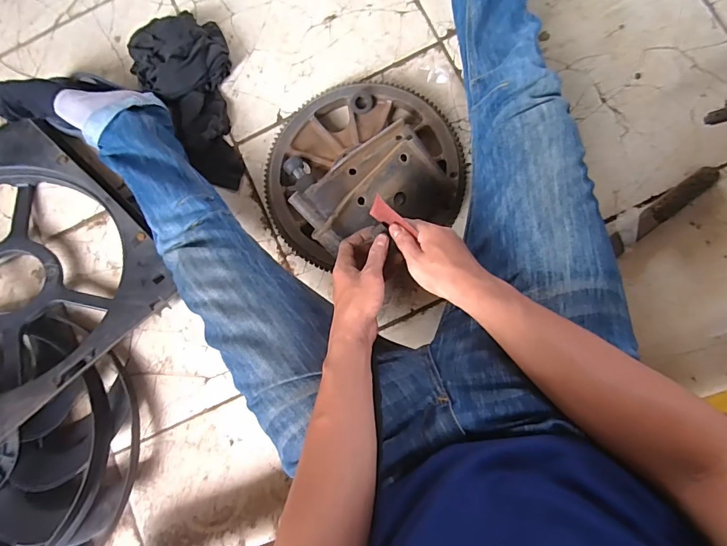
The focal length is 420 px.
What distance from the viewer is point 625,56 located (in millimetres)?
675

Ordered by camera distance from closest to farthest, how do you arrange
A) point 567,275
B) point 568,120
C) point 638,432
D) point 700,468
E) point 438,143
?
point 700,468
point 638,432
point 567,275
point 568,120
point 438,143

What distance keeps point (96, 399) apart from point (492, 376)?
2.029 feet

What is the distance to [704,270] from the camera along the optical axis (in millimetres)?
631

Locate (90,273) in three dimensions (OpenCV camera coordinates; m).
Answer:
(-0.494, 0.001, 0.755)

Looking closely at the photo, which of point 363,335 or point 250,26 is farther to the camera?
point 250,26

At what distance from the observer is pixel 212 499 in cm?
67.5

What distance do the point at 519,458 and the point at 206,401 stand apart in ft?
1.771

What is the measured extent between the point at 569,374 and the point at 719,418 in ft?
0.317

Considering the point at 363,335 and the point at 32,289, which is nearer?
the point at 363,335

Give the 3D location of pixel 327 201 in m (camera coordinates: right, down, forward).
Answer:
(-0.055, -0.110, 0.640)

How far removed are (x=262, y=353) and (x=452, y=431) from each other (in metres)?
0.215

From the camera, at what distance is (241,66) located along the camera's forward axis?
2.508 feet

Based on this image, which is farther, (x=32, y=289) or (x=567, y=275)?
(x=32, y=289)

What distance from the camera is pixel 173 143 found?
712mm

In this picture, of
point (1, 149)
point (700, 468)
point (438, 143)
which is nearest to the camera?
point (700, 468)

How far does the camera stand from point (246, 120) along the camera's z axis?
0.748 metres

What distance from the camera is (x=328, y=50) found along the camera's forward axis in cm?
74.1

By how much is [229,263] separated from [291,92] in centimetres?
39.9

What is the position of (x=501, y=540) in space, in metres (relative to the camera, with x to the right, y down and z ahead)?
(0.091, 0.176, 0.274)

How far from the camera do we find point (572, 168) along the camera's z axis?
455mm

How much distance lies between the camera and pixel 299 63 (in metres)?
0.753

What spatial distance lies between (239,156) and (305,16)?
282 millimetres
